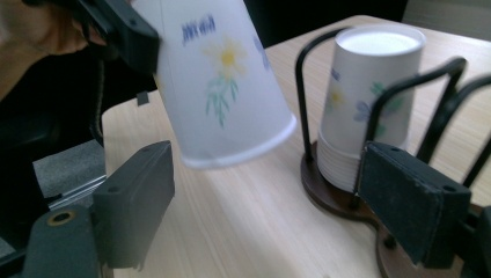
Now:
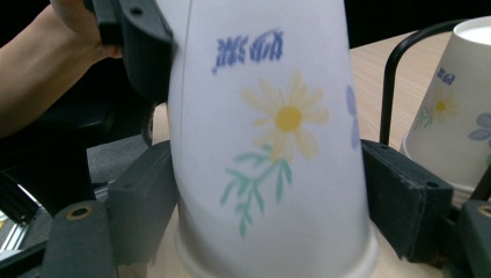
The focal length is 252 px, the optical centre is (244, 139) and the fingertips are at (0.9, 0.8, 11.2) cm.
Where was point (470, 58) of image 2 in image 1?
[347, 62]
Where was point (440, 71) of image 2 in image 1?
[332, 71]
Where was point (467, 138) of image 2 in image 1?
[353, 120]
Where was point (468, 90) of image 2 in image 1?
[349, 85]
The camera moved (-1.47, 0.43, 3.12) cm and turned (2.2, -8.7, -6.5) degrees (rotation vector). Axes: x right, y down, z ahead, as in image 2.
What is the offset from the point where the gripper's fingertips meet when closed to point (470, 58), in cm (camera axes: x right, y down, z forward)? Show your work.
Same point in image 1: (347, 62)
Lens distortion: small
Without the rotation = (347, 62) rotated by (-2.2, 8.7, 6.5) degrees = (402, 82)
Shift in x = 402 - 470 = -68 px
Pixels from centre = 402 - 244 = 158 px
Depth = (focal length * move right - pixels from centre * move ahead) / shift = (252 * (-1.47) - 158 * 3.12) / (-68) = (-370.44 - 492.96) / (-68) = -863.4 / (-68) = 12.7 cm
Right of the camera = (x - centre x) * depth / focal length = (470 - 244) * 12.7 / 252 = 11.4 cm
Down from the camera = (y - centre y) * depth / focal length = (58 - 139) * 12.7 / 252 = -4.1 cm
Offset = (right, down, depth) - fingertips = (11.4, -4.1, 12.7) - (0.9, 0.8, 11.2) = (10.5, -4.9, 1.5) cm
Between the fingers? no
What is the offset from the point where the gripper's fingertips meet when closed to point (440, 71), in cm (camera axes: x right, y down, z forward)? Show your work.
Same point in image 1: (332, 71)
Lens distortion: small
Without the rotation = (332, 71) rotated by (-2.2, 8.7, 6.5) degrees = (384, 90)
Shift in x = 384 - 440 = -56 px
Pixels from centre = 384 - 244 = 140 px
Depth = (focal length * move right - pixels from centre * move ahead) / shift = (252 * (-1.47) - 140 * 3.12) / (-56) = (-370.44 - 436.8) / (-56) = -807.24 / (-56) = 14.4 cm
Right of the camera = (x - centre x) * depth / focal length = (440 - 244) * 14.4 / 252 = 11.2 cm
Down from the camera = (y - centre y) * depth / focal length = (71 - 139) * 14.4 / 252 = -3.9 cm
Offset = (right, down, depth) - fingertips = (11.2, -3.9, 14.4) - (0.9, 0.8, 11.2) = (10.3, -4.7, 3.2) cm
Between the fingers? no
